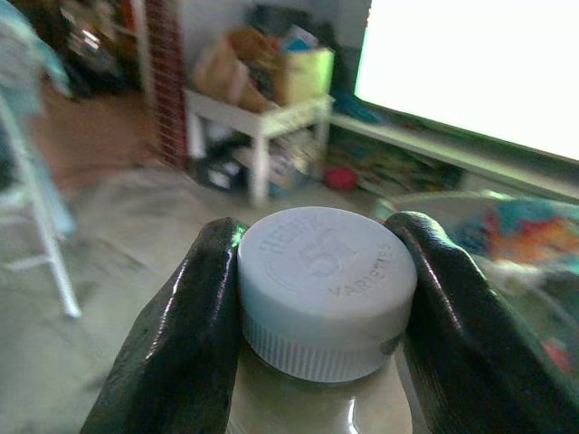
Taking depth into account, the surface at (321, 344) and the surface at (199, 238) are 34 millimeters apart.
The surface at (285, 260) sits 73 millimeters from the camera.
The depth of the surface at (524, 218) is 1057 millimeters.
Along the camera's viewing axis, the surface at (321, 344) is 65 millimeters out.
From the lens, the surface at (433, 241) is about 75 millimeters away.
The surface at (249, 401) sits 75 millimeters from the camera.
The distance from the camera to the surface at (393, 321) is 66 millimeters.
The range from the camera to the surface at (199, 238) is 79 millimeters.
